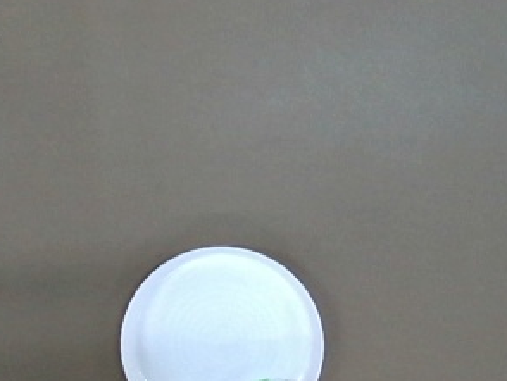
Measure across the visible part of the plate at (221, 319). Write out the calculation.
Physical span ≈ 18.4 cm
Opposite edges: (121, 345), (323, 345)
Apparent span = 323 − 121 = 202 px
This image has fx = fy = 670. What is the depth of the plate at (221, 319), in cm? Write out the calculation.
Distance from the camera = focal length × physical span ÷ apparent span = 670 × 18.4 ÷ 202 = 61.0 cm
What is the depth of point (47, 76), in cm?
59.3
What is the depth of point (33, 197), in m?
0.608
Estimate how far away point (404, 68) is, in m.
0.585
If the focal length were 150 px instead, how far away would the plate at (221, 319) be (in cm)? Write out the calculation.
Distance from the camera = focal length × physical span ÷ apparent span = 150 × 18.4 ÷ 202 = 13.7 cm
